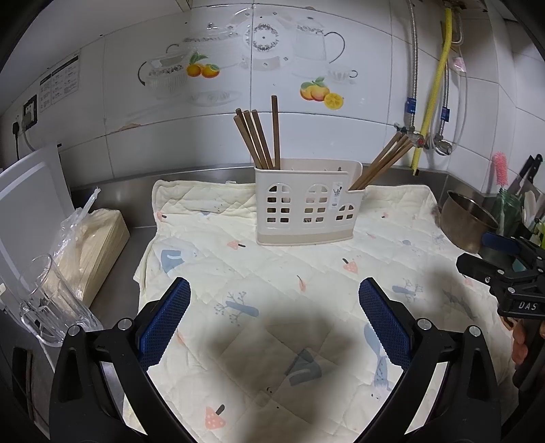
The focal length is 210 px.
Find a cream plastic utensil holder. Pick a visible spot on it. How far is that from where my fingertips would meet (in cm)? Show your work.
Where the fingertips would meet: at (274, 275), depth ~ 13.1 cm
Cream plastic utensil holder: at (305, 200), depth ~ 33.3 cm
Forward = object depth - fingertip depth = 33.3 - 13.1 = 20.2 cm
Right of the fingertips ~ 5.0 cm
Down from the fingertips ~ -6.6 cm
Straight-line distance = sqrt(forward**2 + right**2 + down**2) = sqrt(20.2**2 + 5.0**2 + (-6.6)**2) = 21.8 cm
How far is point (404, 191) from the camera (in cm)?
49.2
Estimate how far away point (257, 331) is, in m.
0.232
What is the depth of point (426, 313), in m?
0.234
